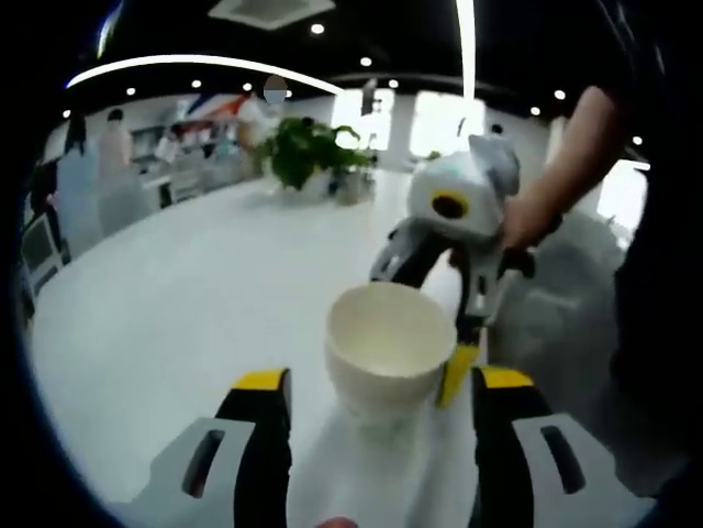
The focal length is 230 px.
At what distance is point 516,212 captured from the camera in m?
0.197

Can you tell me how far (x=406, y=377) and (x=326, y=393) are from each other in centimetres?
13.6

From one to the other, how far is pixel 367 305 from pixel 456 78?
5139 mm

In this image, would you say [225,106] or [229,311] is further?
[225,106]

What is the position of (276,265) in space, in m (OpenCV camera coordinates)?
(-0.175, -0.009, 0.388)

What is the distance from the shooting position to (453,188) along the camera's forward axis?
0.140m

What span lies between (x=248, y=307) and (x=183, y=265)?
222 mm

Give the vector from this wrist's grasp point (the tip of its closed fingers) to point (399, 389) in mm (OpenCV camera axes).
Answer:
(14, 6, -24)

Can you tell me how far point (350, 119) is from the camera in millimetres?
4919

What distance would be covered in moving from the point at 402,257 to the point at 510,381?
134 mm

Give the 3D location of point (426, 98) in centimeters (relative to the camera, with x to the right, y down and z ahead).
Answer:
(116.0, -390.0, 418.0)

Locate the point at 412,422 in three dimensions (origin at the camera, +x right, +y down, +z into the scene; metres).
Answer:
(0.033, 0.138, 0.178)

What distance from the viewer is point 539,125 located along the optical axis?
11.519 ft

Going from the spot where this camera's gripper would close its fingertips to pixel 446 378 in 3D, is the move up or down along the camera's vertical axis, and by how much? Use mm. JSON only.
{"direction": "down", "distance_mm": 31}

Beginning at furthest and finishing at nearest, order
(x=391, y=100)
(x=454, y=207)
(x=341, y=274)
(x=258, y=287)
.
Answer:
(x=391, y=100) → (x=341, y=274) → (x=258, y=287) → (x=454, y=207)

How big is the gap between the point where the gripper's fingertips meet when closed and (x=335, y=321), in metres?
0.030

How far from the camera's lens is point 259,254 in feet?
1.363

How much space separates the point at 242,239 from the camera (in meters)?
0.468

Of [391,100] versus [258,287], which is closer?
[258,287]

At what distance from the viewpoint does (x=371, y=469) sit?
137 millimetres

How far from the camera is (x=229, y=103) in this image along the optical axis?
3.599m

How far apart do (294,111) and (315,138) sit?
6.428 m

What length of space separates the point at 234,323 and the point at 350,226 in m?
0.399

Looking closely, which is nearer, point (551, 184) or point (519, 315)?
point (551, 184)

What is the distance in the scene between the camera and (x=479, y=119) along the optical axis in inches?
158.17

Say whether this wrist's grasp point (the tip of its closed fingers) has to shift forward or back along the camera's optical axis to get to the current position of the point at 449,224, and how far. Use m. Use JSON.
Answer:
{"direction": "forward", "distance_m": 0.043}

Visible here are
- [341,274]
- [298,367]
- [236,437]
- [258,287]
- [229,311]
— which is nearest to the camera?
[236,437]
